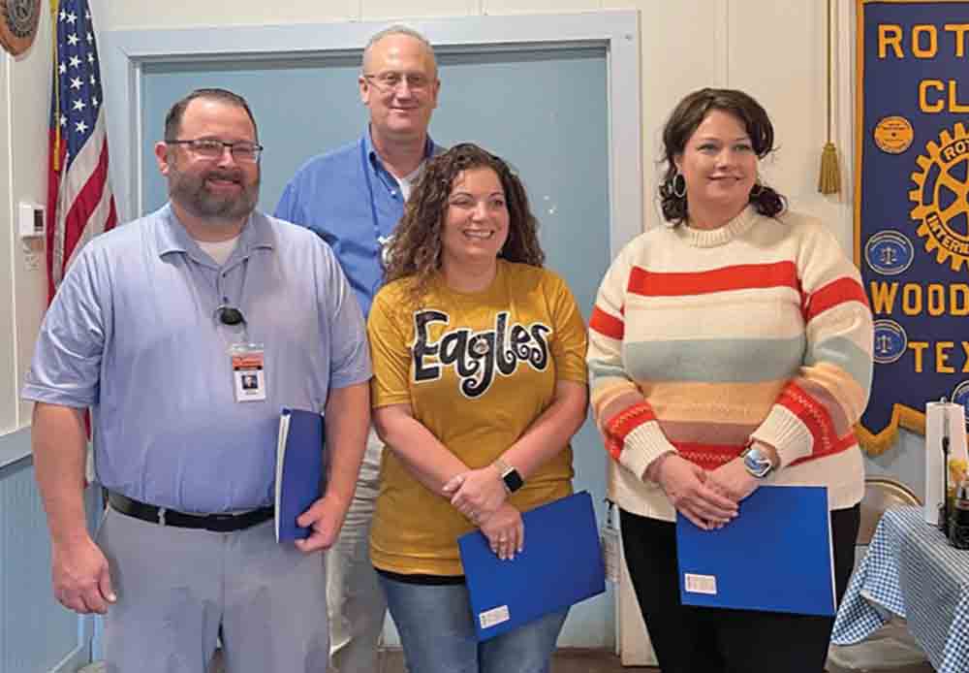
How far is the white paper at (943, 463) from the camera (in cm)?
240.4
